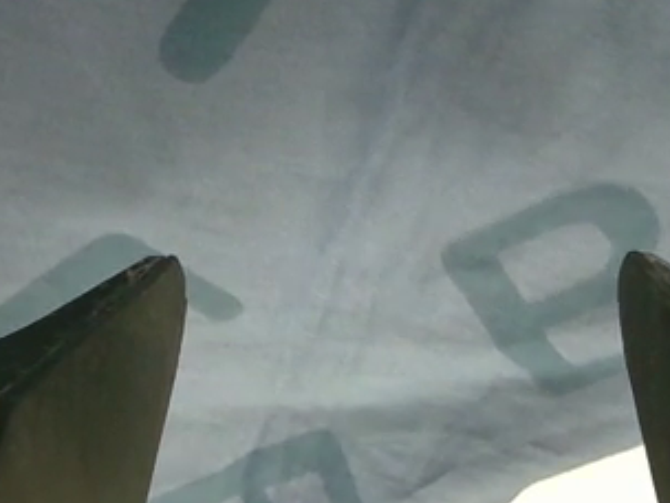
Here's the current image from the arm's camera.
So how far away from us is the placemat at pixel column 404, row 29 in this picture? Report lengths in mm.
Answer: 152mm from the camera.
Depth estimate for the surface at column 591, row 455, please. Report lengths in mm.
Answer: It's roughly 276mm from the lens.
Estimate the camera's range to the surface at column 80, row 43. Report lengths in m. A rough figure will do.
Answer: I'd say 0.14m.
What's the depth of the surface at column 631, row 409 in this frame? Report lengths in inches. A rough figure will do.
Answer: Around 10in.
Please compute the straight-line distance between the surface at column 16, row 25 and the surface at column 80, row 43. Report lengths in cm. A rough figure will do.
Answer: Around 1cm, point to point.
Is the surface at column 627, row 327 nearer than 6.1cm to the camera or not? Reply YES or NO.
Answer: NO
